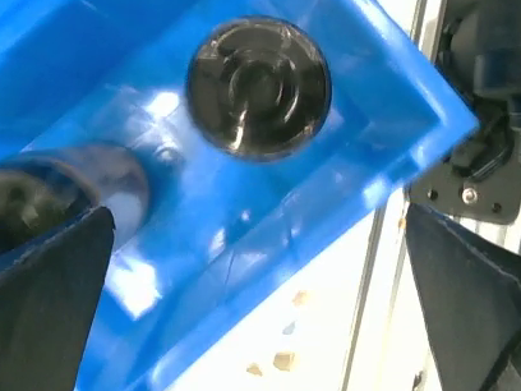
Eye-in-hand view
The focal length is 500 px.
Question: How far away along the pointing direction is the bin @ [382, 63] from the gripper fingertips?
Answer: 7.9 cm

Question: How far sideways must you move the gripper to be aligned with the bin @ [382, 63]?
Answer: right: 4.8 cm

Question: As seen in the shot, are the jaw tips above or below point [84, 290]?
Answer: above

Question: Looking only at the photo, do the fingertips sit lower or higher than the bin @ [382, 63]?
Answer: lower

